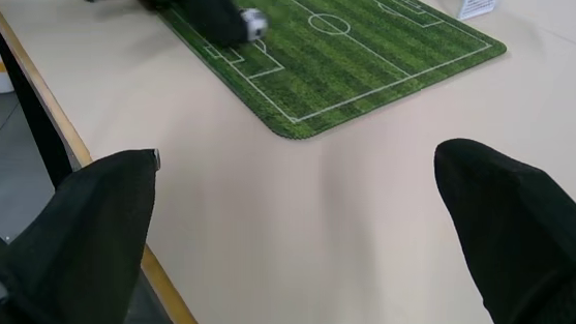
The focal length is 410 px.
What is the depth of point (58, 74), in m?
0.247
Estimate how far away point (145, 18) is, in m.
0.311
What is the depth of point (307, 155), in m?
0.215
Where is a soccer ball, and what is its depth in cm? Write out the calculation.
Pixel: (254, 19)
Edge pixels: (252, 8), (259, 37)
Size in the image = √((259 - 252)² + (37 - 8)²) = 30 px
Actual size ≈ 2.1 cm
Depth = focal length × actual size / size in the image = 410 × 2.1 / 30 = 28.7 cm
